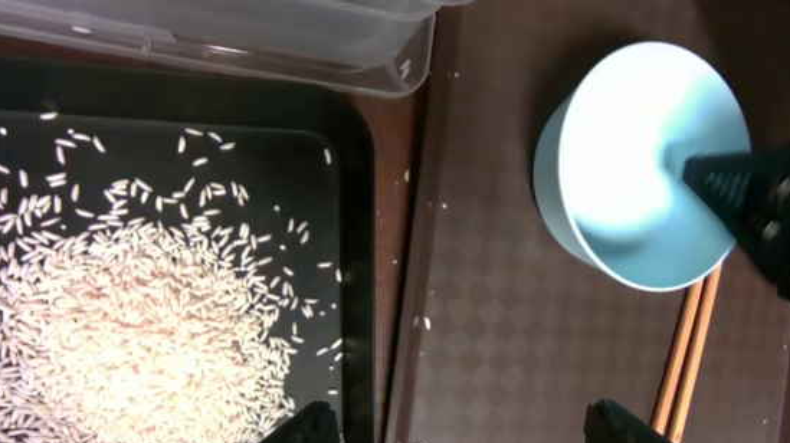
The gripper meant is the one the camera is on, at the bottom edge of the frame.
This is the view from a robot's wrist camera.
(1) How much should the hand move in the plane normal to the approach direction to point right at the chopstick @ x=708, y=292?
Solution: You'd move 16.1 centimetres to the right and 7.9 centimetres down.
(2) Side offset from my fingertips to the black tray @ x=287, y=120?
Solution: 7.8 centimetres to the left, roughly.
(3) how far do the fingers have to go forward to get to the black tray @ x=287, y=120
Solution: 14.6 centimetres forward.
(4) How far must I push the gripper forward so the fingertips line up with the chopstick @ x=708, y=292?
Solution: 19.0 centimetres forward.
